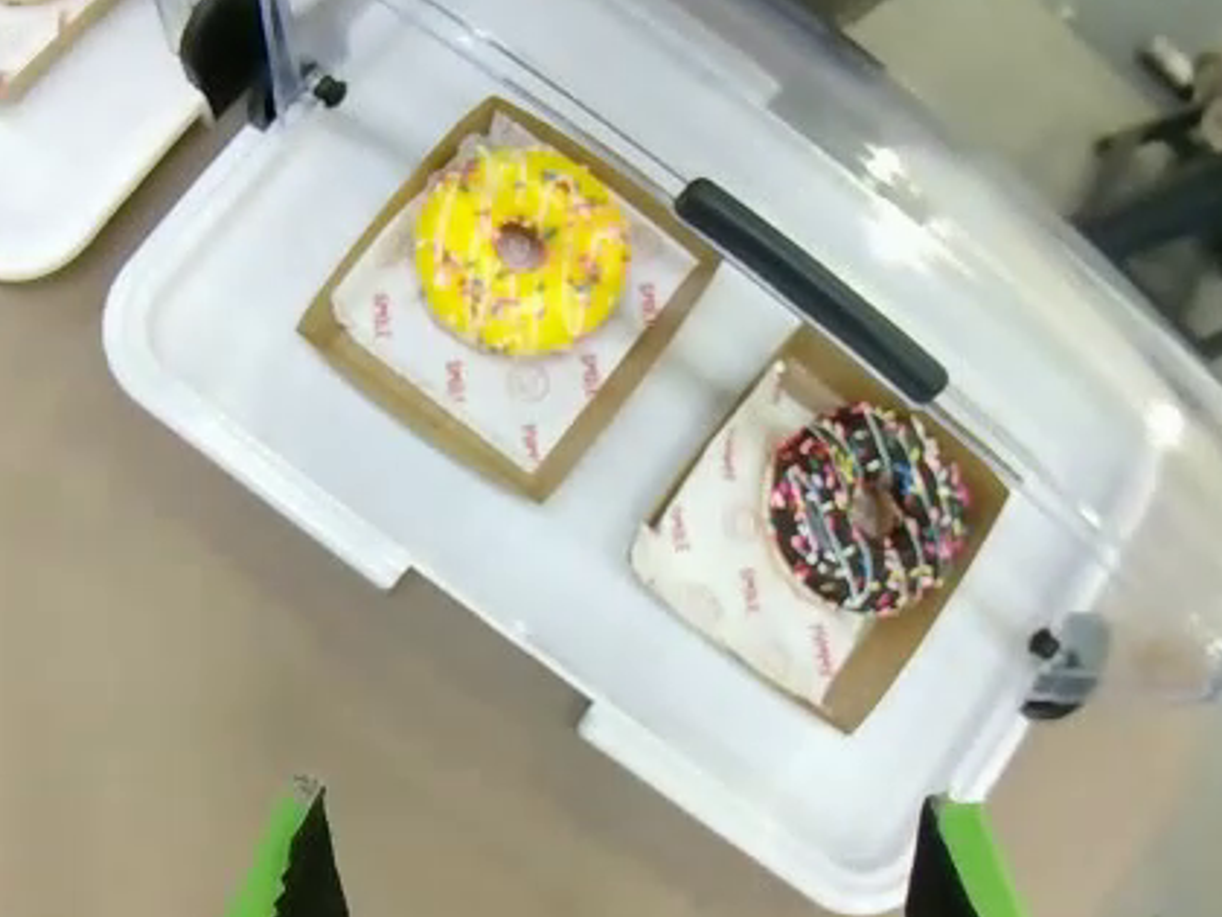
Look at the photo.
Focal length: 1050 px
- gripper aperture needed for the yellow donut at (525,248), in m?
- 0.092 metres
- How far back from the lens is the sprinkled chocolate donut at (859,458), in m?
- 0.450 metres
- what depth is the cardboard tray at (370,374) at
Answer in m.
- 0.446 metres
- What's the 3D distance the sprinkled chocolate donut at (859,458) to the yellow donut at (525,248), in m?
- 0.174 metres
